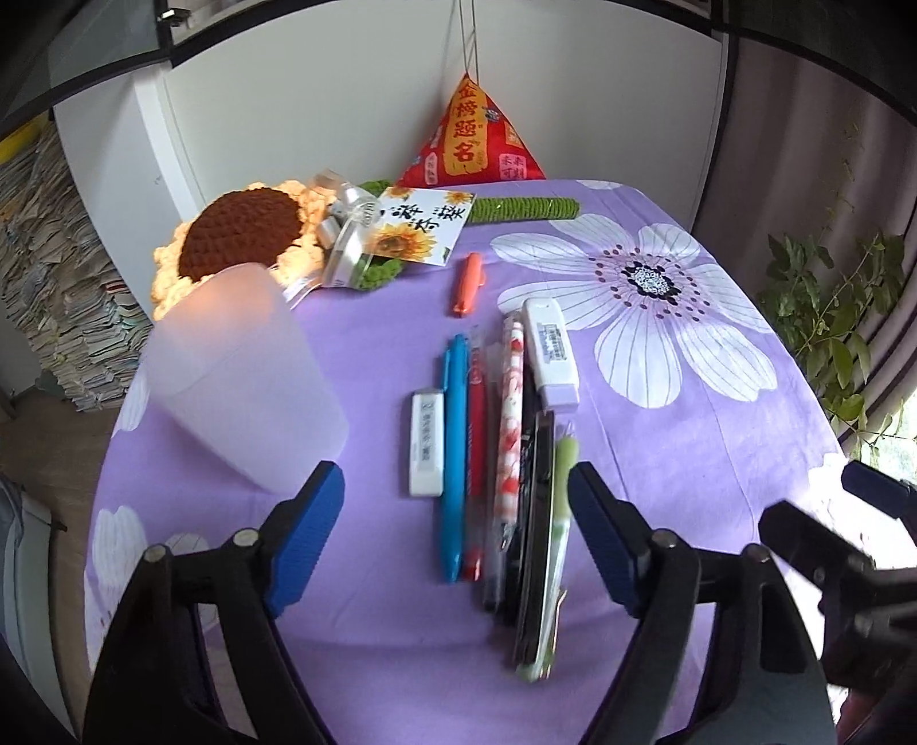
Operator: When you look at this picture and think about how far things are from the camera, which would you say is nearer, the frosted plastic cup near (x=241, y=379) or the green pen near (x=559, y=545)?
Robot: The frosted plastic cup is closer to the camera.
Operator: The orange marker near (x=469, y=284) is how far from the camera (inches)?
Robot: The depth is 9.7 inches.
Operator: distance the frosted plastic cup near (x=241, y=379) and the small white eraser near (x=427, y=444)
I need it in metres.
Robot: Around 0.095 metres, point to point.
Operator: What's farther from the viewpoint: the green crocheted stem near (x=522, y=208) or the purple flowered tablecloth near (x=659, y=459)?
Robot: The green crocheted stem is deeper.
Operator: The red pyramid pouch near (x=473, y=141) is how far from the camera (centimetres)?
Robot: The red pyramid pouch near (x=473, y=141) sits about 39.3 centimetres away.
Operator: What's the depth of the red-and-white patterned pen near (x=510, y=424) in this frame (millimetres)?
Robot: Its depth is about 167 millimetres.
